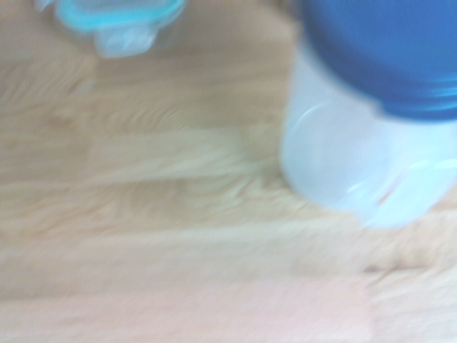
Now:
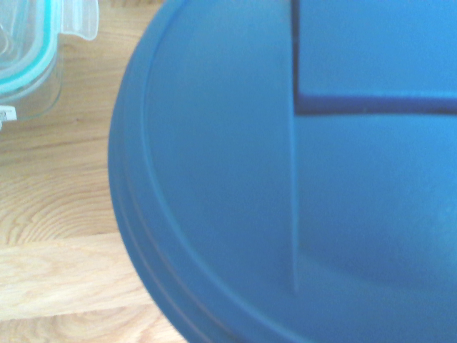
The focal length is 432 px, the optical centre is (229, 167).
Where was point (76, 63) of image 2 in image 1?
[187, 15]
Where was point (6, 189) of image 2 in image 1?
[142, 98]
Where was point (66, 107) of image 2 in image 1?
[181, 45]
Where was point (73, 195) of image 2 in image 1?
[188, 104]
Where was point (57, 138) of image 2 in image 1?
[176, 66]
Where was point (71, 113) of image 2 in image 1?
[185, 49]
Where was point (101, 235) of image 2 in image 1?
[209, 130]
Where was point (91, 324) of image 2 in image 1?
[205, 185]
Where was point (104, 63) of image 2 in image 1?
[207, 15]
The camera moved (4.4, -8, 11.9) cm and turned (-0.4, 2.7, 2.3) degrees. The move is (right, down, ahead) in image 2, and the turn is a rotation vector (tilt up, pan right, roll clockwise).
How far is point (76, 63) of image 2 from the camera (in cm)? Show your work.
Match in image 1: (187, 15)
Lens distortion: small
Without the rotation = (187, 15) rotated by (0.4, -2.7, -2.3) degrees = (160, 13)
Shift in x = 160 - 76 = 84 px
Pixels from centre = 160 - 229 = -69 px
Depth = (focal length * move right - pixels from centre * move ahead) / shift = (432 * 4.4 - (-69) * 11.9) / 84 = (1900.8 - (-821.1)) / 84 = 2721.9 / 84 = 32.4 cm
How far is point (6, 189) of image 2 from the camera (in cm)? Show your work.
Match in image 1: (142, 98)
Lens distortion: small
Without the rotation = (142, 98) rotated by (0.4, -2.7, -2.3) degrees = (118, 98)
Shift in x = 118 - 6 = 112 px
Pixels from centre = 118 - 229 = -111 px
Depth = (focal length * move right - pixels from centre * move ahead) / shift = (432 * 4.4 - (-111) * 11.9) / 112 = (1900.8 - (-1320.9)) / 112 = 3221.7 / 112 = 28.8 cm
